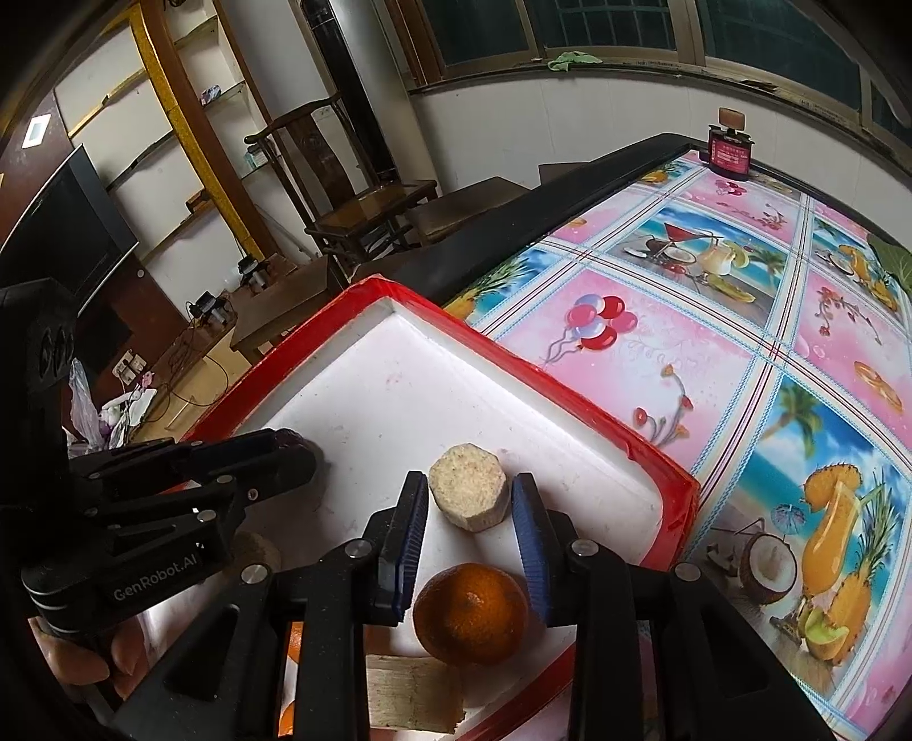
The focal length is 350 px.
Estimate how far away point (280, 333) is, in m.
0.927
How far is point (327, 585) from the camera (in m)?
0.064
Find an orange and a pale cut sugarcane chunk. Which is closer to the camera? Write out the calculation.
Orange: pixel (471, 619), depth ≈ 8.7 cm
Pale cut sugarcane chunk: pixel (468, 496), depth ≈ 11.3 cm
Depths: 8.7 < 11.3
Answer: orange
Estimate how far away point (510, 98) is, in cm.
108.4
